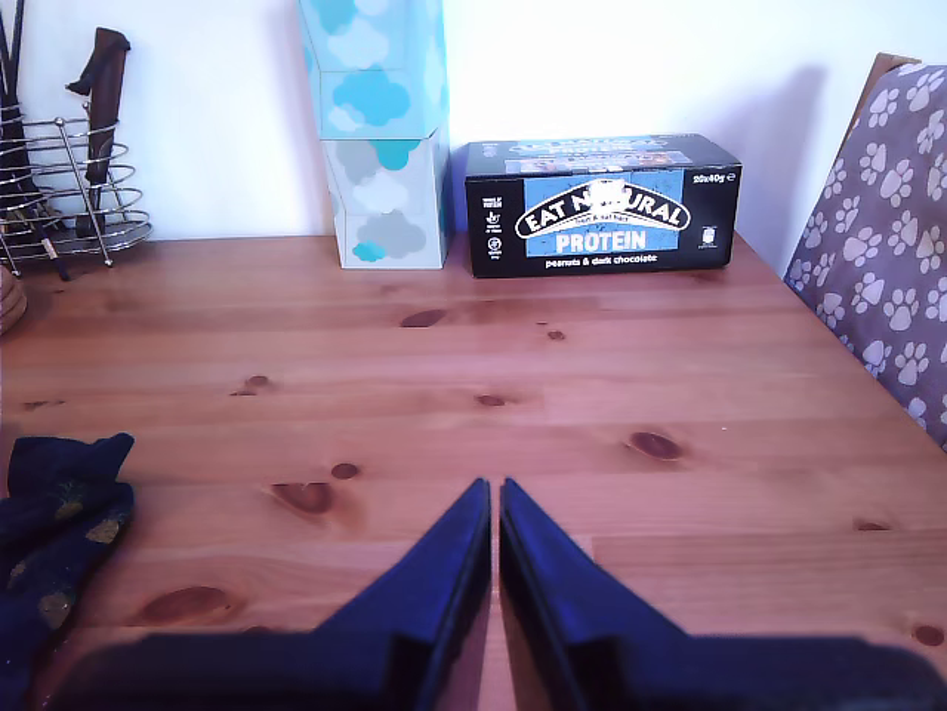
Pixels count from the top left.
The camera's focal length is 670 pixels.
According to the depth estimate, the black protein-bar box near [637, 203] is 575 mm from the camera.
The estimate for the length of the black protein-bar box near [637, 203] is 229 mm.
